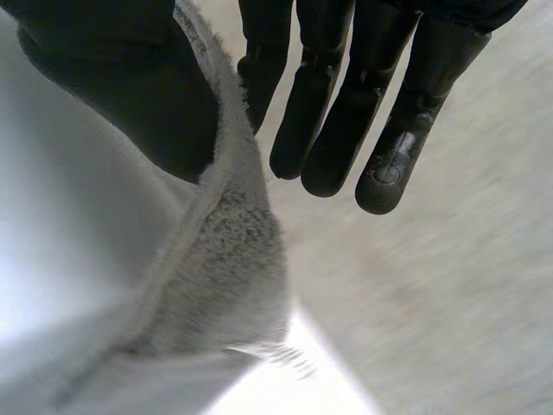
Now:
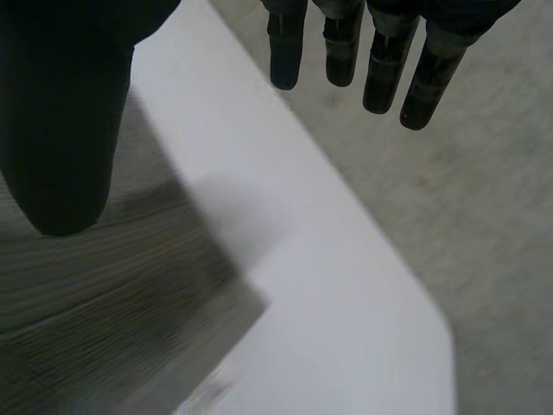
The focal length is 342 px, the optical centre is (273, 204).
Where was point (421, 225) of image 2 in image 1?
[385, 366]
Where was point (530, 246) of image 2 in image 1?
[494, 390]
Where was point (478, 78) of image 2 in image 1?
[420, 225]
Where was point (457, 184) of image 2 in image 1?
[415, 323]
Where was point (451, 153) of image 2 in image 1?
[405, 293]
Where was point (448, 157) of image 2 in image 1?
[403, 297]
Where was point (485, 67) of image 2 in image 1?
[424, 216]
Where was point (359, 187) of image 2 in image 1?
[319, 325]
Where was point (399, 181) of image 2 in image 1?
[359, 320]
